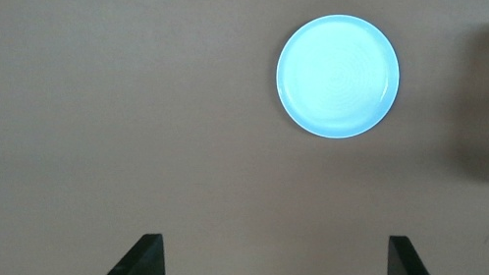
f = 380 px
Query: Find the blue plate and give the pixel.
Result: 337,90
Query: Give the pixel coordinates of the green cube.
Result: not in this picture
